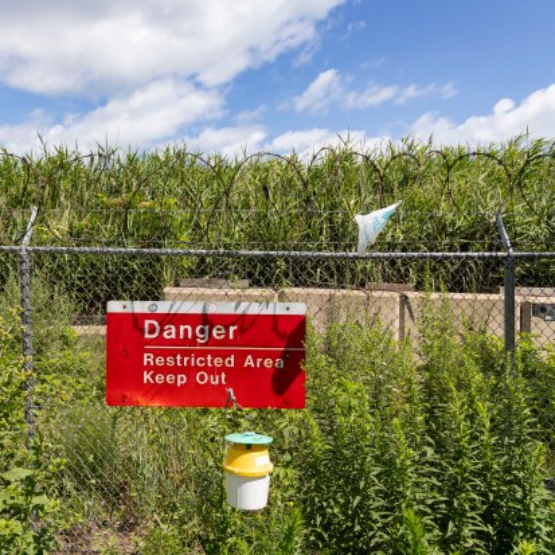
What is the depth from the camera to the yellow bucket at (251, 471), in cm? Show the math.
Edge pixels: (247, 431), (247, 511)
True size across the view ≈ 37.0 cm
Apparent size = 511 - 431 = 80 px
Focal length ≈ 620 px
Distance from the camera = focal length · true size / apparent size = 620 · 37.0 / 80 = 286.8 cm
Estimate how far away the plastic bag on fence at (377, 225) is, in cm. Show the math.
Edge pixels: (397, 201), (361, 255)
True size across the view ≈ 37.5 cm
Apparent size = √((397 - 361)² + (255 - 201)²) = 65 px
Distance from the camera = focal length · true size / apparent size = 620 · 37.5 / 65 = 357.7 cm
